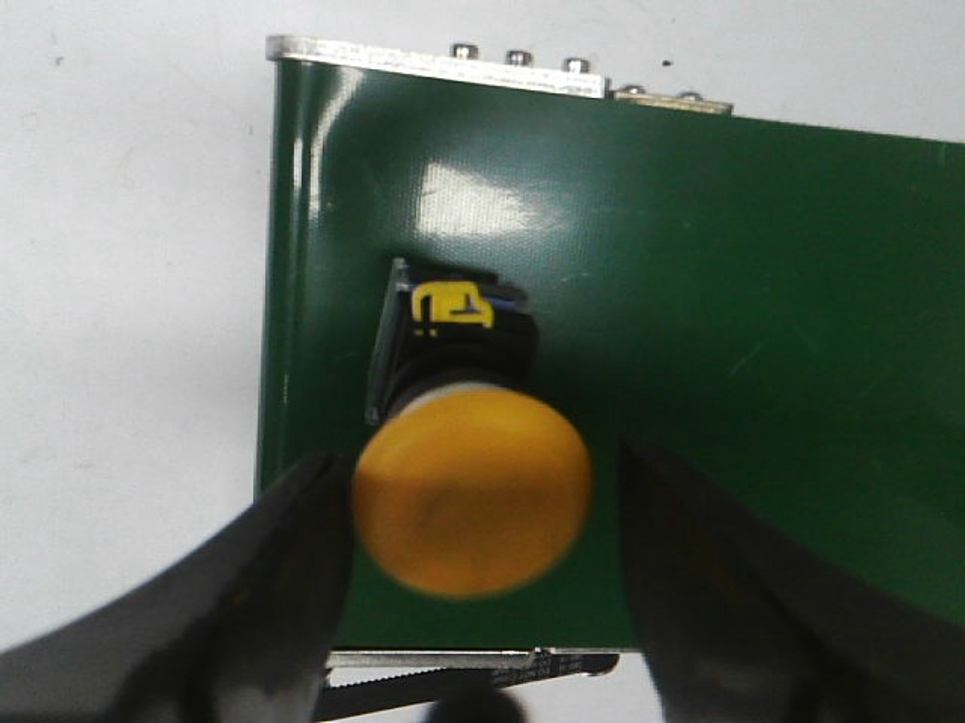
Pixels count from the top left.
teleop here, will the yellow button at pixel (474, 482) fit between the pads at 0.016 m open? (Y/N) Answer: N.
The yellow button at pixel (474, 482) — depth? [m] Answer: 0.113 m.
